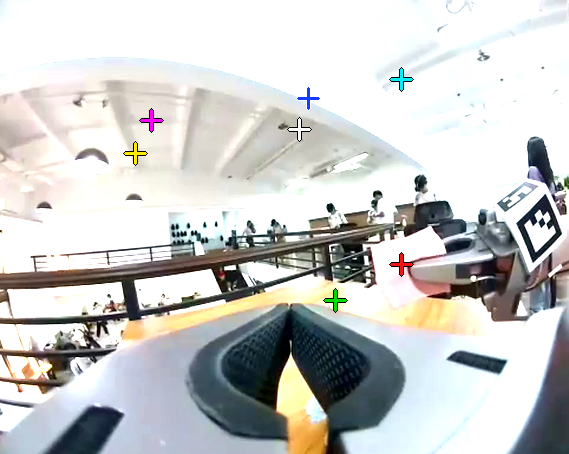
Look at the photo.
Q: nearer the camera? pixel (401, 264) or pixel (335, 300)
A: Of pixel (401, 264) and pixel (335, 300), nearest the camera position is pixel (401, 264).
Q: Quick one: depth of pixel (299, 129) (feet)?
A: The depth of pixel (299, 129) is 12.7 feet.
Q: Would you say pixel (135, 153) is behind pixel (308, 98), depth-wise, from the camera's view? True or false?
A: true
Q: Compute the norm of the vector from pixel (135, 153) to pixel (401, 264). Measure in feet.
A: The real-world distance between pixel (135, 153) and pixel (401, 264) is approximately 19.2 feet.
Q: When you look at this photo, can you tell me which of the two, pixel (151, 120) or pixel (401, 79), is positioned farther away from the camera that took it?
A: Measured from the camera, the farther of pixel (151, 120) and pixel (401, 79) is pixel (151, 120).
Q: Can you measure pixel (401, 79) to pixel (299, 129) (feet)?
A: Straight-line distance, pixel (401, 79) to pixel (299, 129): 7.9 feet.
